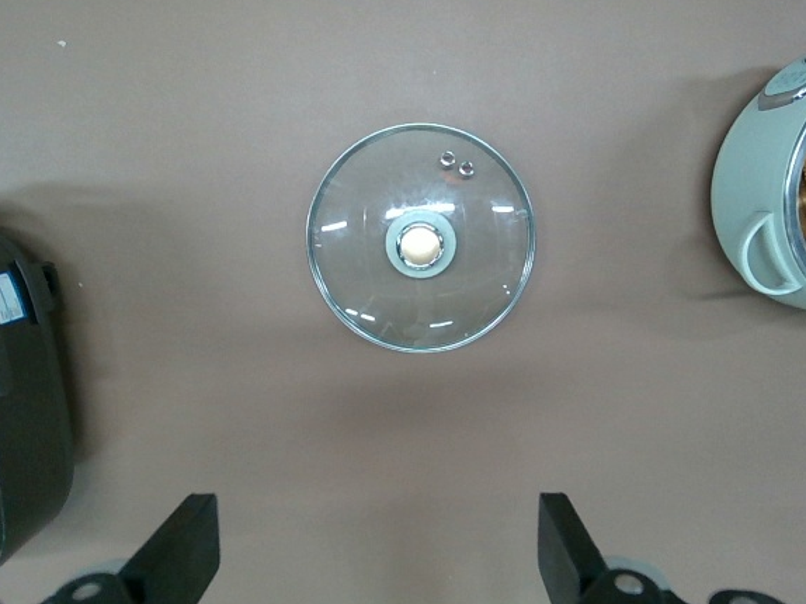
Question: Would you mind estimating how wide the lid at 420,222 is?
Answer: Probably around 23.6 cm.

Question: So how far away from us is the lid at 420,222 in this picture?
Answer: I'd estimate 53.6 cm.

